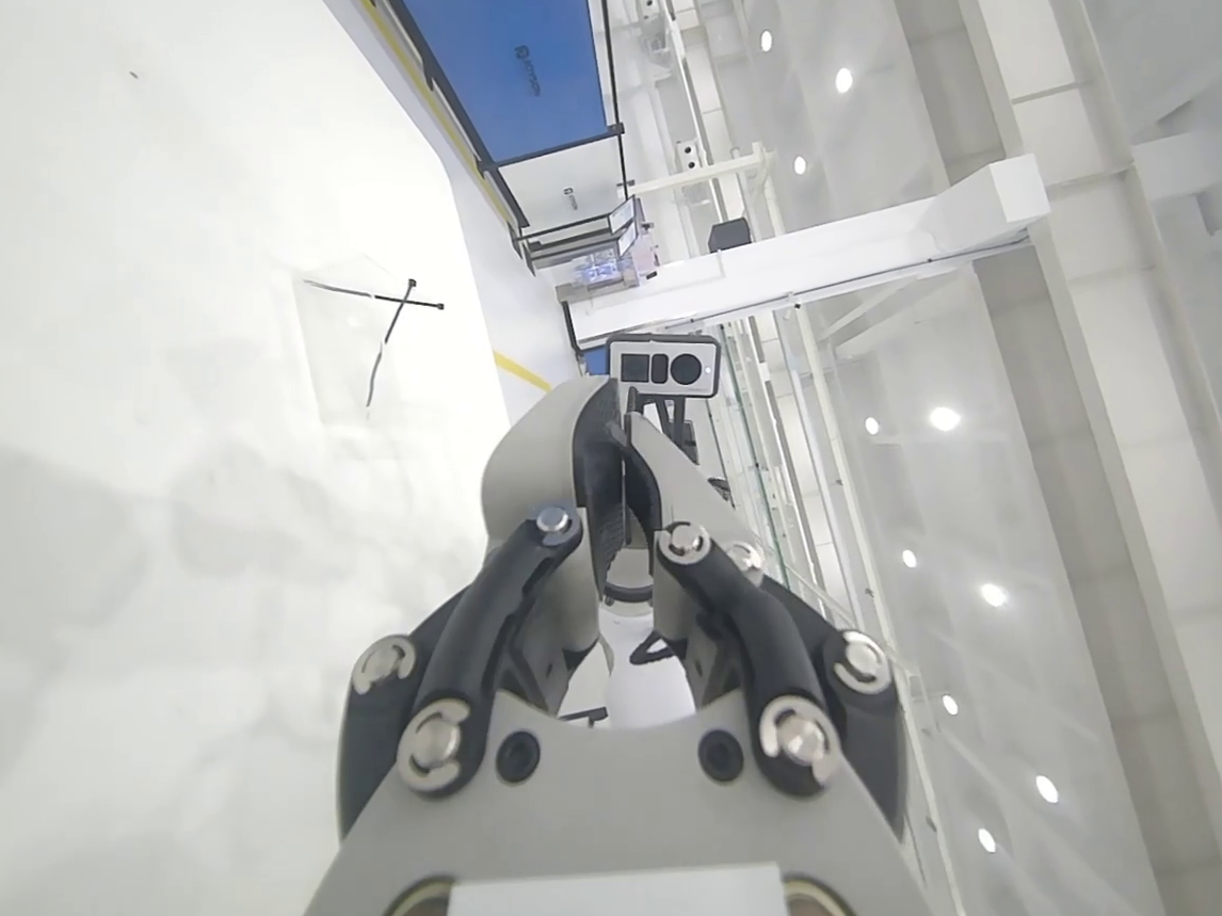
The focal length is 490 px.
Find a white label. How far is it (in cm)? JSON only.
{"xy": [701, 904], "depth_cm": 4.7}
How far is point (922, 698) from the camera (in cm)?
406.9
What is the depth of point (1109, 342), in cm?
231.4
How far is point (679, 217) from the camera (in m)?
4.43
